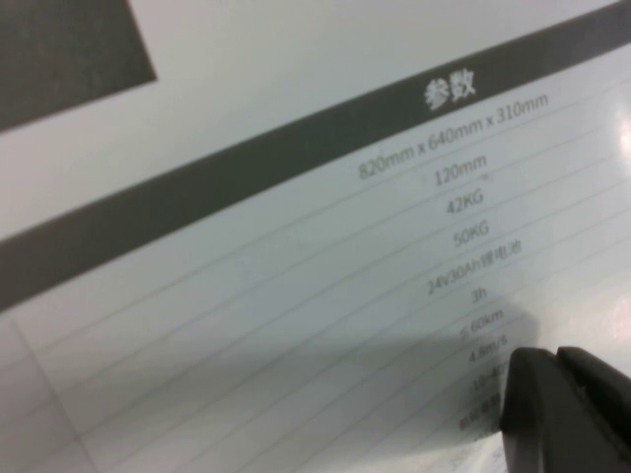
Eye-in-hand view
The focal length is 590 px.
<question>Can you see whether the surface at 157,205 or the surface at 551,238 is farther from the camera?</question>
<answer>the surface at 551,238</answer>
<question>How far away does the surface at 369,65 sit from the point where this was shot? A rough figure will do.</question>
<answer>9 cm</answer>
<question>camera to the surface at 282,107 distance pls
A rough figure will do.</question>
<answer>9 cm</answer>
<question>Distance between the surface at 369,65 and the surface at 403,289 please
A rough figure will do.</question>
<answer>4 cm</answer>
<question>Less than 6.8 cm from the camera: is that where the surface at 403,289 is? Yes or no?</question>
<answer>no</answer>
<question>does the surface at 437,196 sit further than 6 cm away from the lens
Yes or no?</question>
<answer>yes</answer>
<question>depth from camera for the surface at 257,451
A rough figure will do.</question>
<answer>9 cm</answer>
